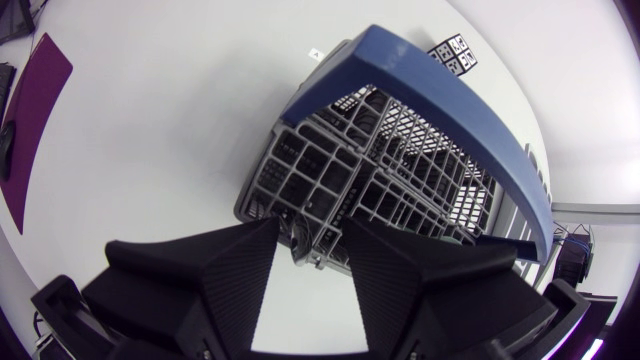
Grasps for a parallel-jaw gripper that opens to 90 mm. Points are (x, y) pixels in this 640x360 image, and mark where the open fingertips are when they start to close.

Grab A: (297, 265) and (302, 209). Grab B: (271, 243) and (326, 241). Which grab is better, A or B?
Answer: B

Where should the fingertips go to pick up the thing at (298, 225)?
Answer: [[270, 238], [327, 237]]

